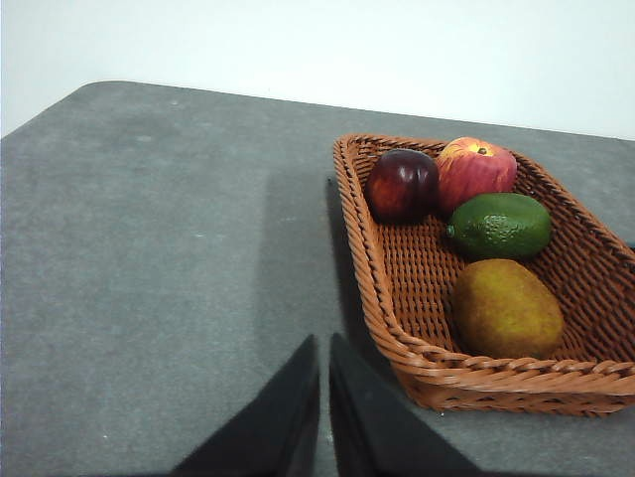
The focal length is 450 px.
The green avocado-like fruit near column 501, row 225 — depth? 34.0 centimeters
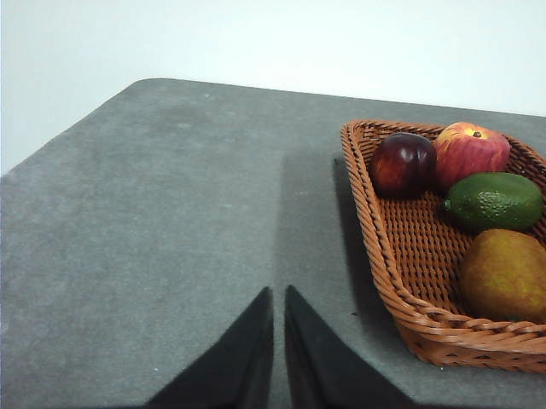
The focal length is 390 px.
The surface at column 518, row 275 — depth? 24.3 centimeters
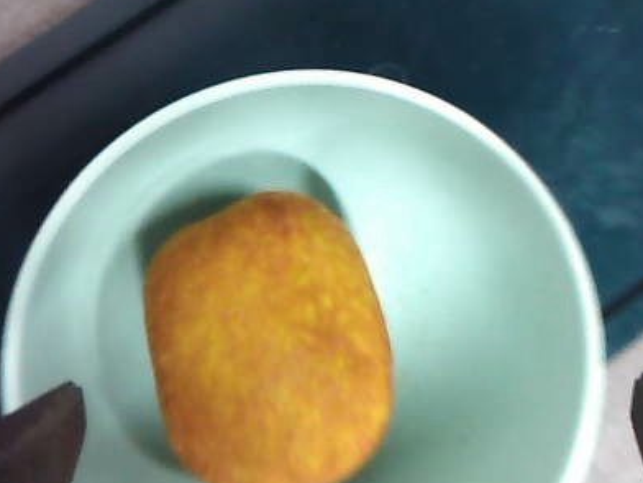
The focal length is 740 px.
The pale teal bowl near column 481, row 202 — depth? 17.6 centimeters
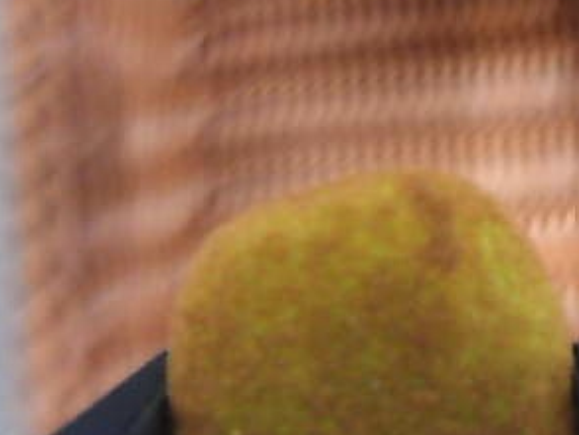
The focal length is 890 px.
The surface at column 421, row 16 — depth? 26.2 centimeters
